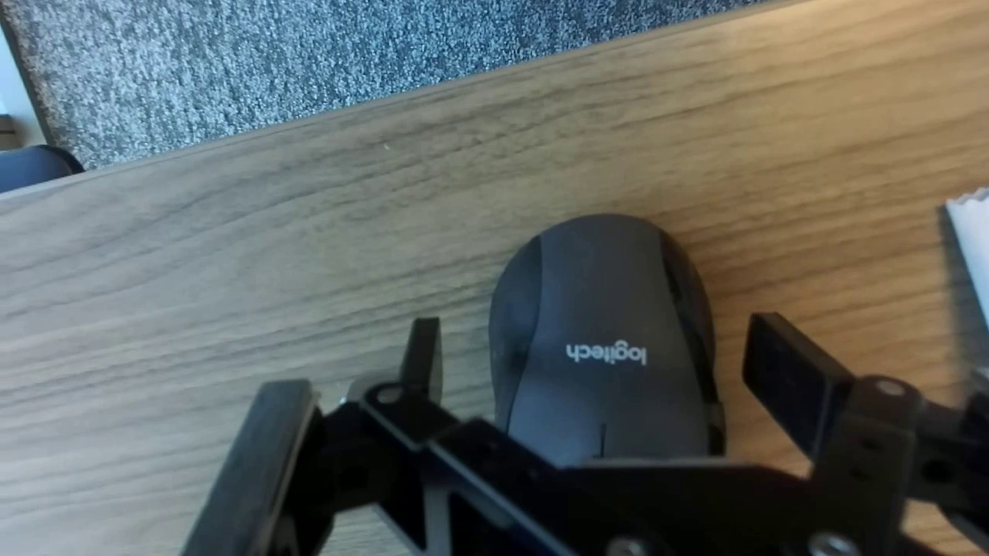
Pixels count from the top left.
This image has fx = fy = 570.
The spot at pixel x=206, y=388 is 0.0 centimeters above the table.
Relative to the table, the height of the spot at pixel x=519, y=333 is 2.4 centimeters.
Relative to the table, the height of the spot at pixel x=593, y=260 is 1.8 centimeters.
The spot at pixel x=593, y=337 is 3.2 centimeters above the table.
